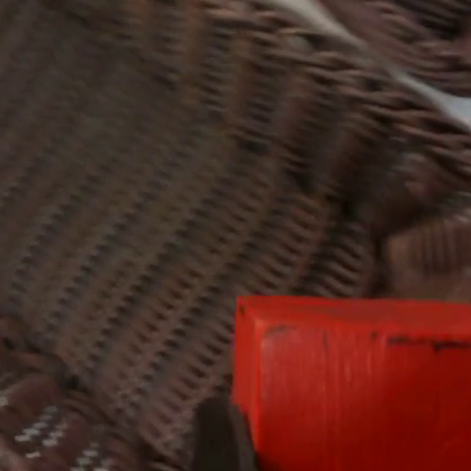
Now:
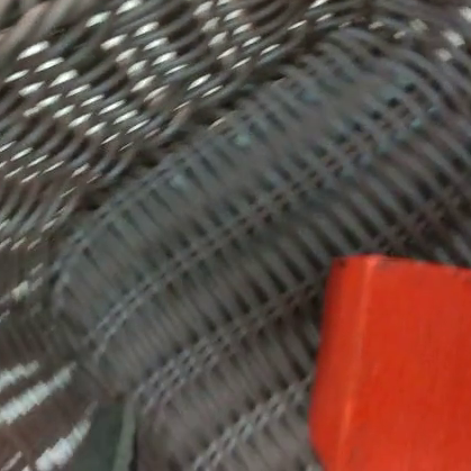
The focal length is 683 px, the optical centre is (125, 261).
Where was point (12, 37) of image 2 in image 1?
out of view
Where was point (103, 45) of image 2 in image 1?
out of view
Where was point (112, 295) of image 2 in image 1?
out of view
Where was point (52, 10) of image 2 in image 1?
out of view
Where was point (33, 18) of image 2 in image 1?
out of view
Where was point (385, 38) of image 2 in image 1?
out of view
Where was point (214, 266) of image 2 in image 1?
out of view
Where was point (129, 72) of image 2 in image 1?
out of view
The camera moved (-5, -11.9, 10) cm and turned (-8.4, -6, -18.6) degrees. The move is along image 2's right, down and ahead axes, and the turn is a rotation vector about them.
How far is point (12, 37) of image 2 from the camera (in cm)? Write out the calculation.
In image 1: out of view, so can't triangulate
Depth ≈ 14.6 cm
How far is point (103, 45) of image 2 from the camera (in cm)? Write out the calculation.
In image 1: out of view, so can't triangulate
Depth ≈ 15.9 cm
